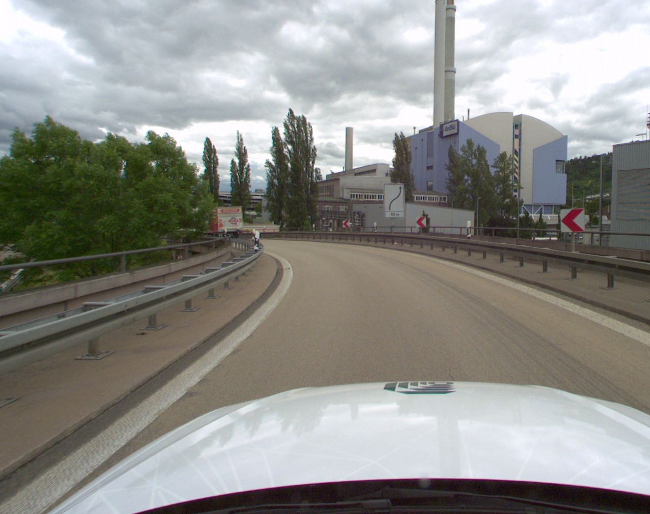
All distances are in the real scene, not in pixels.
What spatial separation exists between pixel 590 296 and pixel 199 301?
7298mm

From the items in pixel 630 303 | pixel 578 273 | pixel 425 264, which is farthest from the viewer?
pixel 425 264

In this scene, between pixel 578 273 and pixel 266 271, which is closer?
pixel 578 273

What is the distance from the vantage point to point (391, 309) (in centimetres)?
750

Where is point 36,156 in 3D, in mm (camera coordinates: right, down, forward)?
(-10116, -3692, 17691)

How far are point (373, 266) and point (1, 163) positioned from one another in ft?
46.4

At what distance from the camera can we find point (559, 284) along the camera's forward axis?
314 inches

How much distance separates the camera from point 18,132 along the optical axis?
18.0 m

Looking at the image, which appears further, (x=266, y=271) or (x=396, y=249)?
(x=396, y=249)

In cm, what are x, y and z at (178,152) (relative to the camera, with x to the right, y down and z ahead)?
(-595, -442, 1943)

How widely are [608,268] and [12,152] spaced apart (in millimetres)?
20152

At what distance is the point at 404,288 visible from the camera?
32.0ft

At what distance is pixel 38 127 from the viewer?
18.5 meters

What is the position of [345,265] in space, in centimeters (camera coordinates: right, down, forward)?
(87, 31, 1574)

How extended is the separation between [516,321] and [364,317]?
247 centimetres

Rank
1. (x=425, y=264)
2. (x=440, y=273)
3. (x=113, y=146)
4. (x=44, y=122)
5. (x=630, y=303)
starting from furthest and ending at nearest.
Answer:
1. (x=113, y=146)
2. (x=44, y=122)
3. (x=425, y=264)
4. (x=440, y=273)
5. (x=630, y=303)

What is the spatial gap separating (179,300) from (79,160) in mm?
12774

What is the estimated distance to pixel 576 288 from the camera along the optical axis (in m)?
7.41

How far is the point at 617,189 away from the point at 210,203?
39568 mm

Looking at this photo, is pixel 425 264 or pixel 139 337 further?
pixel 425 264

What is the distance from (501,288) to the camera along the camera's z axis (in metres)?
8.57

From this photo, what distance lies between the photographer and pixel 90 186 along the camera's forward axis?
53.8ft

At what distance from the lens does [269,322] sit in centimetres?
724
